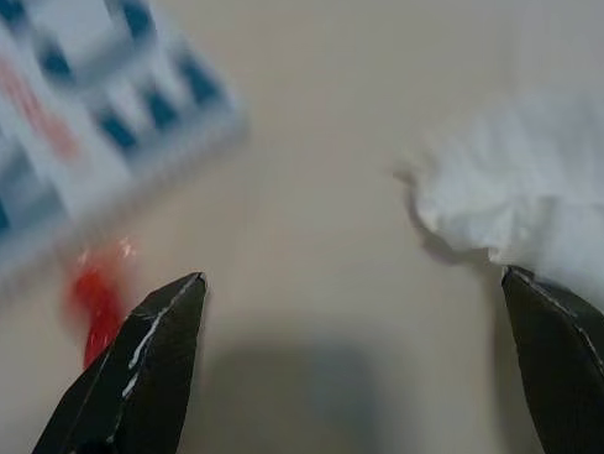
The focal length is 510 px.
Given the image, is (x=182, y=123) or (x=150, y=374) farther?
(x=182, y=123)

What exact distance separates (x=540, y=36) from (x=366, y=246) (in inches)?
3.74

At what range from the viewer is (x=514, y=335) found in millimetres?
98

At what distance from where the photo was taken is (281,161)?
13.7cm

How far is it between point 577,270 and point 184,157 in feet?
0.324

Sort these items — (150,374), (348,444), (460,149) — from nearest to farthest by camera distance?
(150,374) → (348,444) → (460,149)

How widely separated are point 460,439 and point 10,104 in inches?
5.62

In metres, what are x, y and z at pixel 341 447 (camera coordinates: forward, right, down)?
(0.104, 0.008, 0.045)

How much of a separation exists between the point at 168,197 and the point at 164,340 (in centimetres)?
5.5

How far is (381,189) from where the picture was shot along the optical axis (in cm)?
12.5

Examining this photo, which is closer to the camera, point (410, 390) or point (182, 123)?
point (410, 390)

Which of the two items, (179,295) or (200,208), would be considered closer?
(179,295)

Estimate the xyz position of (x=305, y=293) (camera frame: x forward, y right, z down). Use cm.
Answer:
(11.5, 0.1, 1.5)

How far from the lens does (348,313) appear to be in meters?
0.112

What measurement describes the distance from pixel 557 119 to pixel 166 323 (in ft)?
0.340

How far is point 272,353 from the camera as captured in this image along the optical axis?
0.363ft

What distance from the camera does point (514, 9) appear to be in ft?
0.547

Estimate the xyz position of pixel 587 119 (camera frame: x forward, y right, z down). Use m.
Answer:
(0.121, 0.071, -0.027)

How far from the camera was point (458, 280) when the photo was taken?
113mm

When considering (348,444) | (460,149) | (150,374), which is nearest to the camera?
(150,374)

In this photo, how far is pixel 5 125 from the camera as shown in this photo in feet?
0.453

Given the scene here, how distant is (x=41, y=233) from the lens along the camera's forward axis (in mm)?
125
